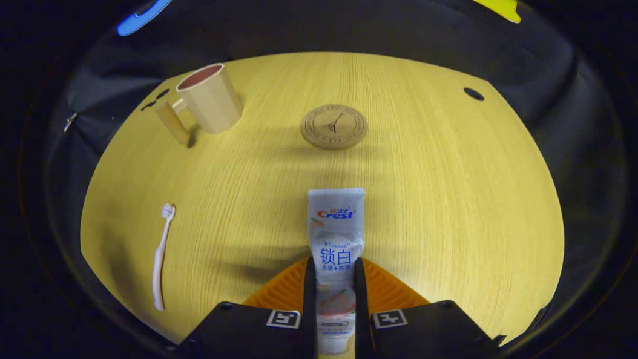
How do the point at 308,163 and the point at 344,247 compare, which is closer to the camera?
the point at 344,247
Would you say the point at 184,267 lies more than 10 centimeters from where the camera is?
yes
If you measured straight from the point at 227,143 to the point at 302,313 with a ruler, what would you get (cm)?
approximately 27.2 centimeters
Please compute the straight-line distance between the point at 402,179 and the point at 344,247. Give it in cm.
approximately 13.1 centimeters
